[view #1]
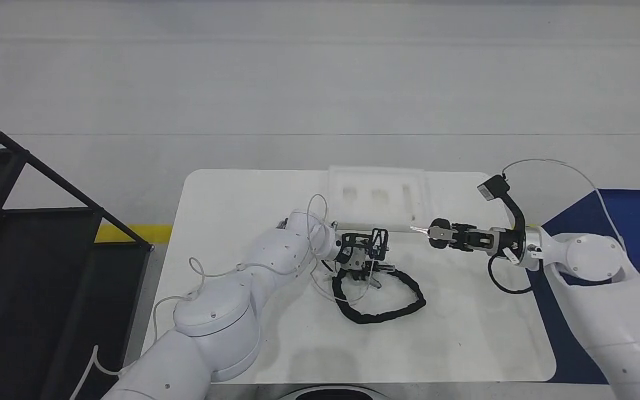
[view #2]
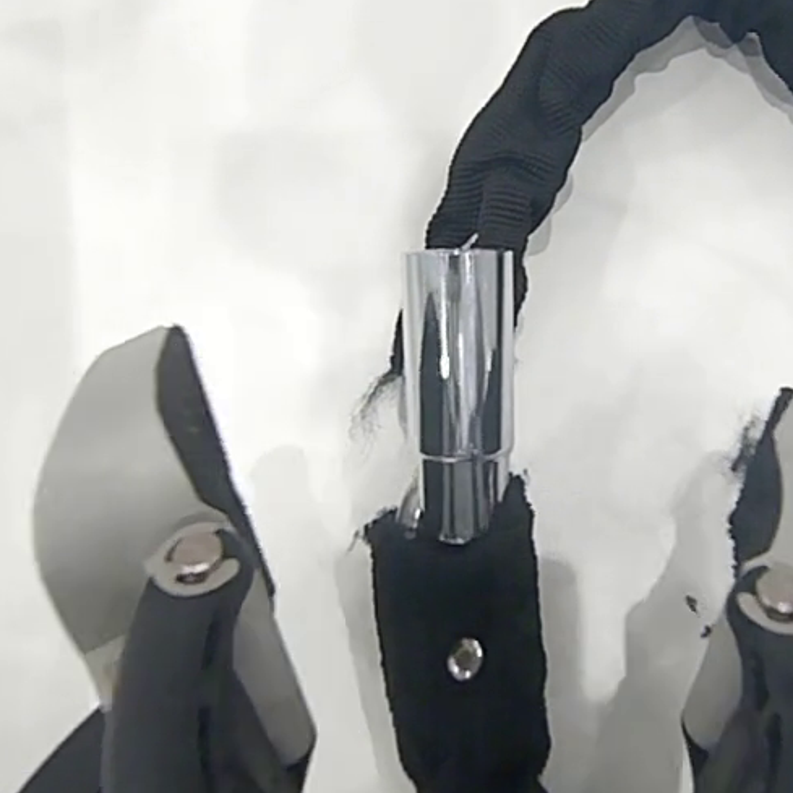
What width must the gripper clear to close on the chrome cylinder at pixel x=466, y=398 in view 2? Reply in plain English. The span of the chrome cylinder at pixel x=466, y=398 in view 2 from edge to edge is 1.9 cm.
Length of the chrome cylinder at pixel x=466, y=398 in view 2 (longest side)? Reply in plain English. Lengthwise, the chrome cylinder at pixel x=466, y=398 in view 2 comes in at around 5.0 cm.
